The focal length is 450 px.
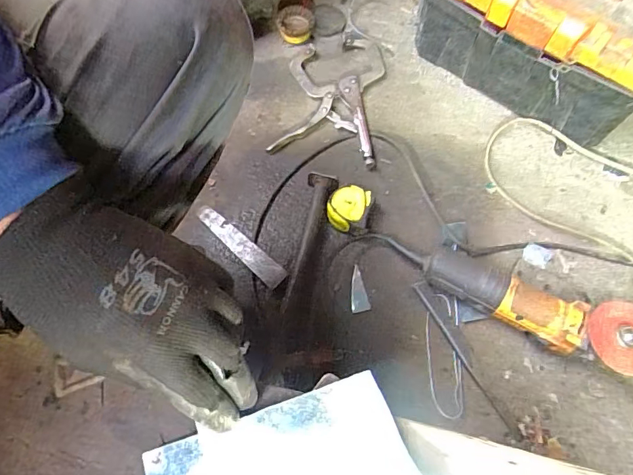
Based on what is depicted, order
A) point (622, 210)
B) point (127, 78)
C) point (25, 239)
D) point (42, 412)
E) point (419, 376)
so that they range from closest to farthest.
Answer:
1. point (25, 239)
2. point (127, 78)
3. point (42, 412)
4. point (419, 376)
5. point (622, 210)

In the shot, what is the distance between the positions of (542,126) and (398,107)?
0.242 m

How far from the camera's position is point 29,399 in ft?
1.060

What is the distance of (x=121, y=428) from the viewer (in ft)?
1.039

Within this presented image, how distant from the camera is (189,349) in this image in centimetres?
25.1

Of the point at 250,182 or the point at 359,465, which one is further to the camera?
the point at 250,182

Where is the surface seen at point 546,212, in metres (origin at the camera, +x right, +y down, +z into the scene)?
(0.361, -0.040, 0.713)

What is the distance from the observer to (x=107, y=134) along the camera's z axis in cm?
30.0

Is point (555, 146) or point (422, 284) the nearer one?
point (422, 284)

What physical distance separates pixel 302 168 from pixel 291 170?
1.8 centimetres

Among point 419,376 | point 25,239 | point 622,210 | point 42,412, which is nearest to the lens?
point 25,239

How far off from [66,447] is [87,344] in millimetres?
126

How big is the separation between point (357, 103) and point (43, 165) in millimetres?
600

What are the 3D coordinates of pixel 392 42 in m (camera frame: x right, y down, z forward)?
(0.144, -0.367, 0.857)

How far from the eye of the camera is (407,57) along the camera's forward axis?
0.843 metres

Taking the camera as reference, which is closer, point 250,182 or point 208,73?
point 208,73

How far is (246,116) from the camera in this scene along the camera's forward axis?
785mm

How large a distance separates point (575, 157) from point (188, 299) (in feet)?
2.385

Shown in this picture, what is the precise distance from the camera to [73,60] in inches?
10.95

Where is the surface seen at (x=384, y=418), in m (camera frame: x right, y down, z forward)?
(0.046, 0.122, 0.307)

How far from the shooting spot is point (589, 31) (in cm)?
60.6

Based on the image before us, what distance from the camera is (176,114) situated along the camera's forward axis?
0.312 m

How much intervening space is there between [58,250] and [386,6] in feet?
2.836
